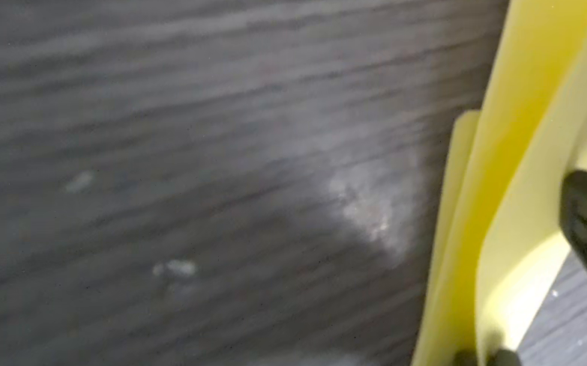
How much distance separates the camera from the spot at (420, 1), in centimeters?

roughly 6.6cm

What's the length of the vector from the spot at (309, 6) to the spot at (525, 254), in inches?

roughly 2.2in

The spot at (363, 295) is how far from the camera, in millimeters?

roughly 84mm

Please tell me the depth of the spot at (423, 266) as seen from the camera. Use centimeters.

roughly 8.5cm

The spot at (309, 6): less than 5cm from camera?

no

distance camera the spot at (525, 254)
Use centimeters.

roughly 8.7cm

